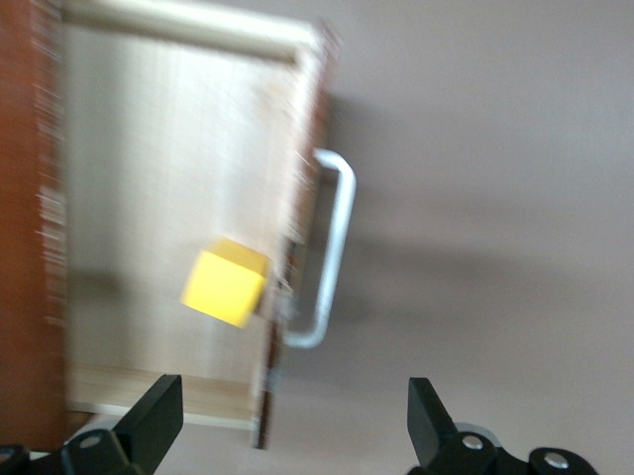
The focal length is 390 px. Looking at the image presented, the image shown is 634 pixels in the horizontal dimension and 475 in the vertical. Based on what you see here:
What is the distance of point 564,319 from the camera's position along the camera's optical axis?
484 millimetres

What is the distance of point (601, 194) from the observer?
444mm

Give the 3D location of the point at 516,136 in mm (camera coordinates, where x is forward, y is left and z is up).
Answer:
(429, -221, 119)

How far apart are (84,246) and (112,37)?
0.569 feet

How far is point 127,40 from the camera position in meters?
0.292

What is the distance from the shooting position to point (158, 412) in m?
0.129

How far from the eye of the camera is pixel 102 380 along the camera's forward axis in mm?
345

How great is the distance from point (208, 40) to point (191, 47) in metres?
0.020

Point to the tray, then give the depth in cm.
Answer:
[158,148], 31.7 cm

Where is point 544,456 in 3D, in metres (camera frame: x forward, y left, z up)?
(0.096, -0.057, -0.055)

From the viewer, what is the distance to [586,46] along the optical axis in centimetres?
40.5

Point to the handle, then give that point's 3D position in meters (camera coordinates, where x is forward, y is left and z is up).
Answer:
[333,248], at (0.318, -0.011, -0.006)

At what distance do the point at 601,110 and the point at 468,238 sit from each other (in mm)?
199

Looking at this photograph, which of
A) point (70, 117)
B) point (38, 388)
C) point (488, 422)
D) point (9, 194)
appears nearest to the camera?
point (9, 194)

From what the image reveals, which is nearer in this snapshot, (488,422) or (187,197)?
(187,197)

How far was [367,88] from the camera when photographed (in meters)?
0.420

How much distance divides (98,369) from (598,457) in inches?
25.70

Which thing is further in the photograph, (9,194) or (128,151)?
(128,151)

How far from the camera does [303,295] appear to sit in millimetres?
482

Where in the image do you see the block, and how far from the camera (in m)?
(227, 282), 0.302 m
